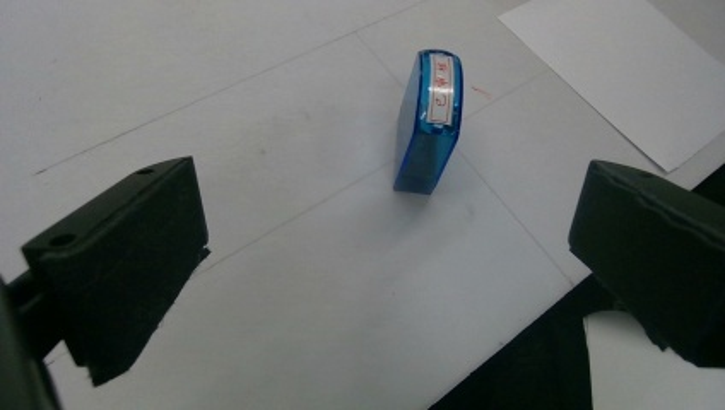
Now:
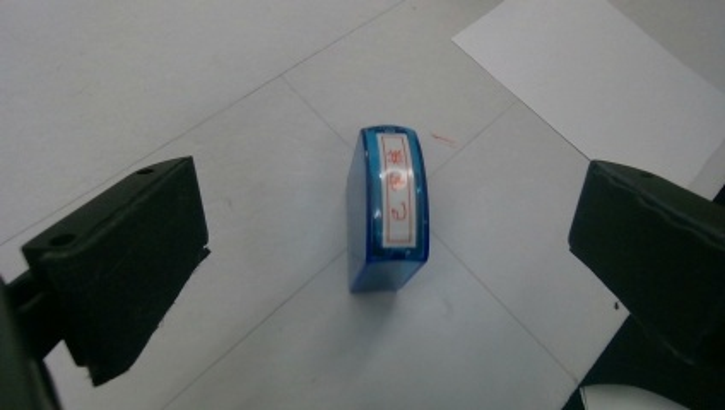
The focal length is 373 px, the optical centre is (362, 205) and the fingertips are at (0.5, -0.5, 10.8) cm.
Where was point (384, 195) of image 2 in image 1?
[431, 89]
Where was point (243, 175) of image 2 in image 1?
[319, 98]
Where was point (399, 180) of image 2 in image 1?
[443, 81]
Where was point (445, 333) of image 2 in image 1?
[465, 231]
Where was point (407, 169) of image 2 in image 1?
[450, 76]
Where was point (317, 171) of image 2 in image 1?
[376, 102]
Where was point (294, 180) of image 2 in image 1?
[358, 106]
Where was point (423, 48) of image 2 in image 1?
[472, 22]
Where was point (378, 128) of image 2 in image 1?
[431, 50]
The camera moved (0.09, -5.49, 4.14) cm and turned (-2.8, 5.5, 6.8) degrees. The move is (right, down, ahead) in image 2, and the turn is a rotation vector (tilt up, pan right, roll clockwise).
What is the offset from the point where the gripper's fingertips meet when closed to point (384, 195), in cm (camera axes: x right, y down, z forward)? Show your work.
Match in image 1: (431, 89)
Lens distortion: small
With the camera's turn undone = (431, 89) rotated by (2.8, -5.5, -6.8) degrees = (380, 65)
Shift in y = 65 - 195 = -130 px
Pixels from centre = 65 - 205 = -140 px
Depth = (focal length * move down - pixels from centre * move ahead) / shift = (373 * (-5.49) - (-140) * 4.14) / (-130) = (-2047.77 - (-579.6)) / (-130) = -1468.17 / (-130) = 11.3 cm
Right of the camera = (x - centre x) * depth / focal length = (384 - 362) * 11.3 / 373 = 0.7 cm
Down from the camera = (y - centre y) * depth / focal length = (195 - 205) * 11.3 / 373 = -0.3 cm
Offset = (right, down, depth) - fingertips = (0.7, -0.3, 11.3) - (0.5, -0.5, 10.8) = (0.2, 0.2, 0.5) cm
Would the fingertips close on that exact spot? yes
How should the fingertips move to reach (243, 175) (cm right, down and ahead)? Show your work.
Match in image 1: (319, 98)
Lens distortion: small
With the camera's turn undone = (319, 98) rotated by (2.8, -5.5, -6.8) degrees = (267, 84)
Shift in y = 84 - 175 = -91 px
Pixels from centre = 84 - 205 = -121 px
Depth = (focal length * move down - pixels from centre * move ahead) / shift = (373 * (-5.49) - (-121) * 4.14) / (-91) = (-2047.77 - (-500.94)) / (-91) = -1546.83 / (-91) = 17.0 cm
Right of the camera = (x - centre x) * depth / focal length = (243 - 362) * 17.0 / 373 = -5.4 cm
Down from the camera = (y - centre y) * depth / focal length = (175 - 205) * 17.0 / 373 = -1.4 cm
Offset = (right, down, depth) - fingertips = (-5.4, -1.4, 17.0) - (0.5, -0.5, 10.8) = (-5.9, -0.9, 6.2) cm
Would the fingertips close on that exact spot? no
